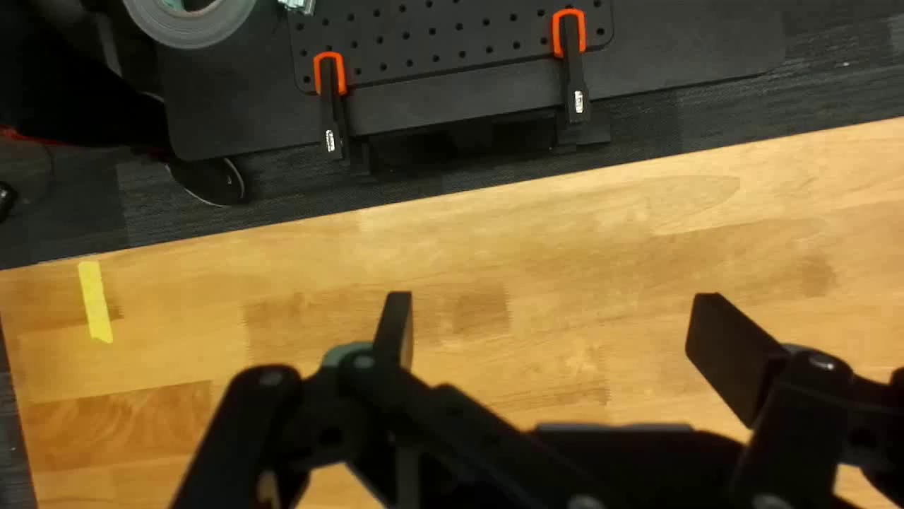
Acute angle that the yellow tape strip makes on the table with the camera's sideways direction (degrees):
81
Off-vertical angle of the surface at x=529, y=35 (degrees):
85
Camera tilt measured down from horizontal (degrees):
82
